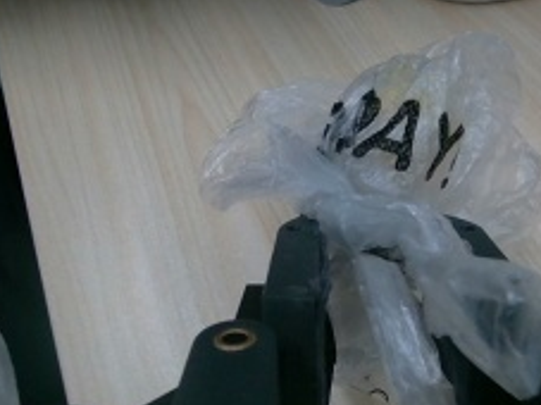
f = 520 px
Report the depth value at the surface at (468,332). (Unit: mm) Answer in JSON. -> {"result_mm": 70}
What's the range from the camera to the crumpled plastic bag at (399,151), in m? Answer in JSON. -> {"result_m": 0.109}
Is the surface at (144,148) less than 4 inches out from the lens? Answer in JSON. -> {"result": false}
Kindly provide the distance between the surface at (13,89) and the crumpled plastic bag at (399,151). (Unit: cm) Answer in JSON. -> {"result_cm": 18.7}
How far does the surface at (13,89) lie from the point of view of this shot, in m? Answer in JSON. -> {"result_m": 0.233}
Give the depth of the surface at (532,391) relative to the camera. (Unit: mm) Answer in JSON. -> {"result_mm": 63}
